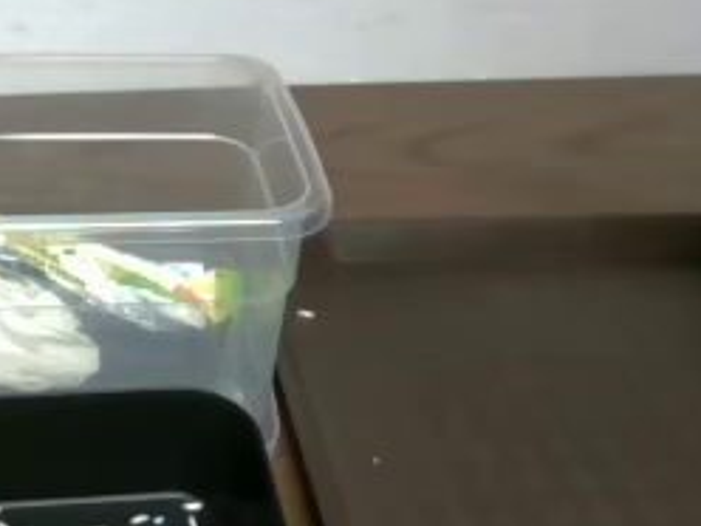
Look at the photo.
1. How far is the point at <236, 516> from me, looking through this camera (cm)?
Approximately 28.9 centimetres
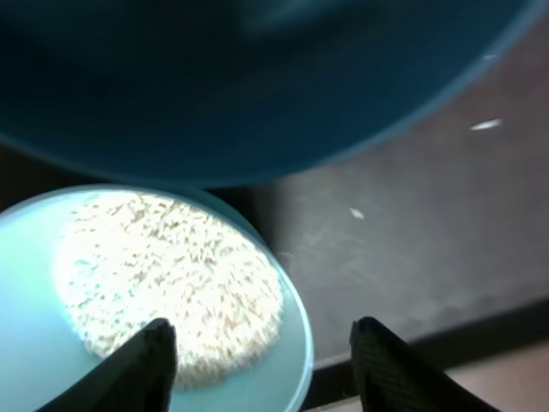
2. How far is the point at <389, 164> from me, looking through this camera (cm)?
Approximately 15.1 centimetres
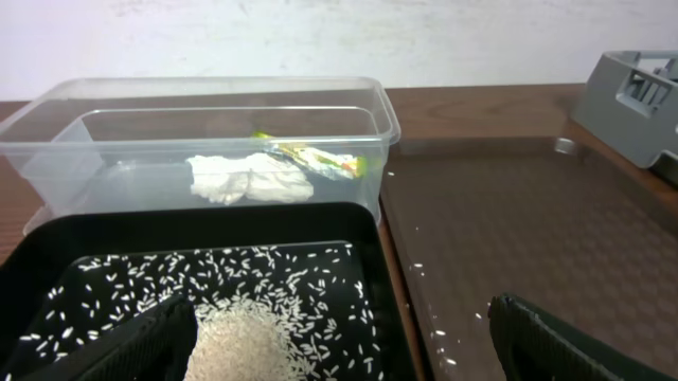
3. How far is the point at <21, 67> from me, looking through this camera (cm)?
Approximately 50.5 centimetres
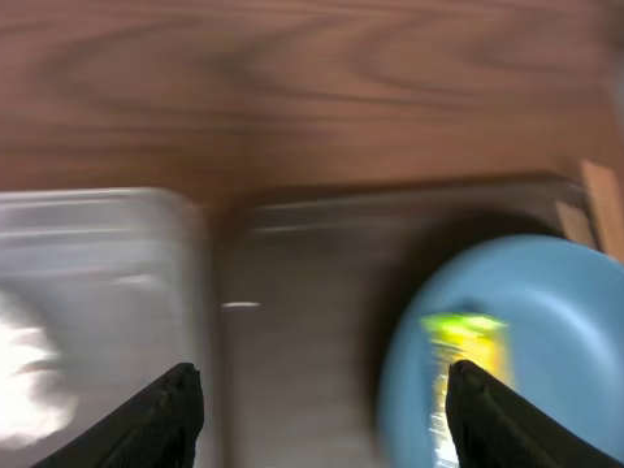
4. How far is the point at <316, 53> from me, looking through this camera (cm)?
Approximately 30.3 centimetres
